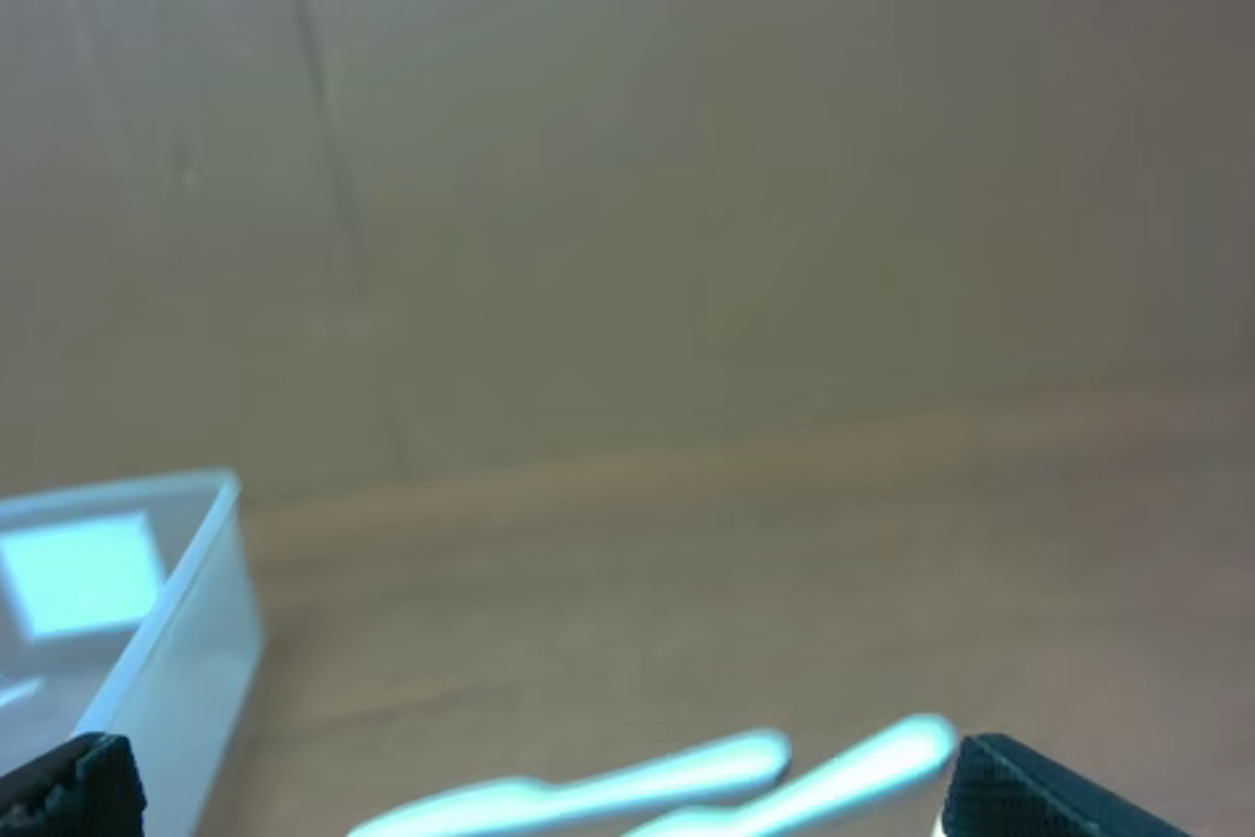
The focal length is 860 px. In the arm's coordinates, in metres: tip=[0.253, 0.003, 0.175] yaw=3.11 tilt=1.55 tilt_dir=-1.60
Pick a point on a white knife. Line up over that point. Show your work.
White knife: pixel (506, 806)
Going straight down, the gripper lands: below the picture
Offset right in the picture ≈ -0.040 m
Offset up in the picture ≈ 0.174 m
Picture right, in the arm's axes = (cos(yaw), sin(yaw)) = (cos(3.11), sin(3.11)) = (-1.000, 0.032)
Picture up, in the arm's axes = (-sin(yaw), cos(yaw)) = (-0.032, -1.000)
Move = offset right × picture right + offset up × picture up = -0.040 × (-1.000, 0.032) + 0.174 × (-0.032, -1.000) = (0.034, -0.175) m
New position = tip + move = (0.253, 0.003) + (0.034, -0.175) = (0.287, -0.172) m
Length of the move = √(0.034² + (-0.175)²) = 0.178 m
Lined up to begin with (within 0.02 m)? 0.178 ≥ 0.02, so no
